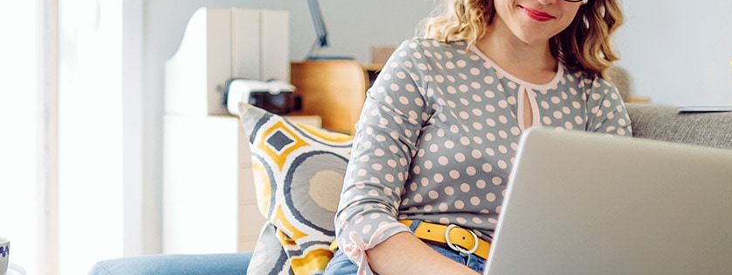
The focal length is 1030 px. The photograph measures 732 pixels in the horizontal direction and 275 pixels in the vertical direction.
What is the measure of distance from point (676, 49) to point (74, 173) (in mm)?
2000

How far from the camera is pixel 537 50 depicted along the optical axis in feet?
5.00

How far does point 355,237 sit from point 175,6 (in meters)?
2.13

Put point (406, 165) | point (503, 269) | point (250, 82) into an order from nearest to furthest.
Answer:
point (503, 269) < point (406, 165) < point (250, 82)

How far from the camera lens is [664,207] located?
0.86 meters

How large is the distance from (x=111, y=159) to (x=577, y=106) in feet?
6.59

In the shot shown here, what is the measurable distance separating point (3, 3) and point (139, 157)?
23.2 inches

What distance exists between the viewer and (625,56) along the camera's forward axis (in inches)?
147

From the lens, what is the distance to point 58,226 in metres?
3.03

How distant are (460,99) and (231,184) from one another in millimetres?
1512

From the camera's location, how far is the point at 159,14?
10.6 feet

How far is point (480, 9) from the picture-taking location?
1.51 metres

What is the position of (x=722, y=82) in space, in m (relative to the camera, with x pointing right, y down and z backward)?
(1.18, -0.18, -3.32)

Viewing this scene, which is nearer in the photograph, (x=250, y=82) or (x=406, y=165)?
(x=406, y=165)

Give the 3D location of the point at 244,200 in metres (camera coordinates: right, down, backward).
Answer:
(-0.32, 0.17, -2.81)

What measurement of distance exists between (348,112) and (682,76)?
128 centimetres

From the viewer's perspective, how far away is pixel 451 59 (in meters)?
1.46

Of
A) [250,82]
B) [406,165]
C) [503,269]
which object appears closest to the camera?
[503,269]

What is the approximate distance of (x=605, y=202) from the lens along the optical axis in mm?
842

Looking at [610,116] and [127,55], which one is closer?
[610,116]

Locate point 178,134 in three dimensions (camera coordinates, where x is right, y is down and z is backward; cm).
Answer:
(-55, -1, -315)

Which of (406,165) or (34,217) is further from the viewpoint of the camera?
(34,217)

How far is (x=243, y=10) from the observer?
3007mm
